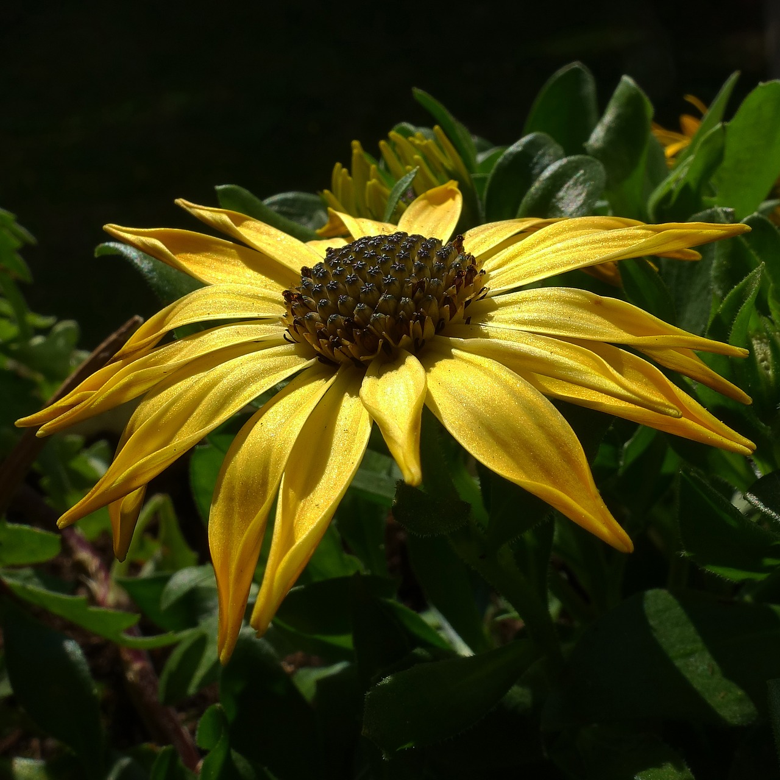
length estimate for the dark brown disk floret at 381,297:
0.9 inches
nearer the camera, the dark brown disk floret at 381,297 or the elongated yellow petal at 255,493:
the elongated yellow petal
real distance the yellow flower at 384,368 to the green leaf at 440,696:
1.4 inches
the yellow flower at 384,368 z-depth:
5.5 inches
